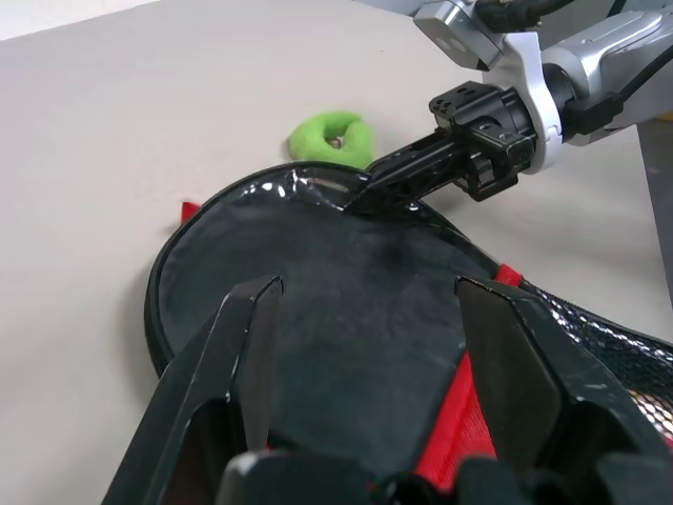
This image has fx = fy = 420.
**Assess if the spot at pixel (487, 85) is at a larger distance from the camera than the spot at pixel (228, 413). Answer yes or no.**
Yes.

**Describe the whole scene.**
A silver and black robot arm reaches in from the upper right and its gripper is at the rim of a round, dark item with red strips and black mesh. A bright green ring-shaped object sits on the pale table behind it. Two black gripper fingers show in the foreground at the bottom of the view.

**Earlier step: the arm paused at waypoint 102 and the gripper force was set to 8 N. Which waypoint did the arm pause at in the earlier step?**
The arm paused at waypoint 102.

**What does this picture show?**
A robot arm's gripper is holding the edge of a round black item with red and mesh parts over a pale table, seen from between another gripper's black fingers.

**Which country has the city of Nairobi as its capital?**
Kenya

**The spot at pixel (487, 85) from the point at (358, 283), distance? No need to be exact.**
13cm or so.

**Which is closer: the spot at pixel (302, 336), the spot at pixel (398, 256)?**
The spot at pixel (302, 336), it seems.

